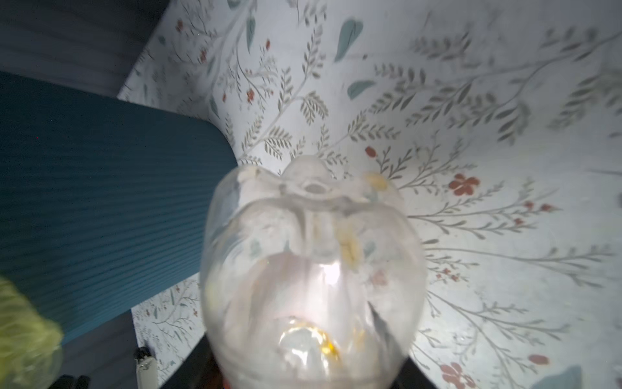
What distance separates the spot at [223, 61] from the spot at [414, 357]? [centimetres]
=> ~33.9 centimeters
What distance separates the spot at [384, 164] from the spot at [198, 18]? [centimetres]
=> ~30.1 centimeters
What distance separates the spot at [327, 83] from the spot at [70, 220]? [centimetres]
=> ~20.7 centimeters
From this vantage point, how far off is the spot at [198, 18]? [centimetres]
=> ~28.6 centimeters
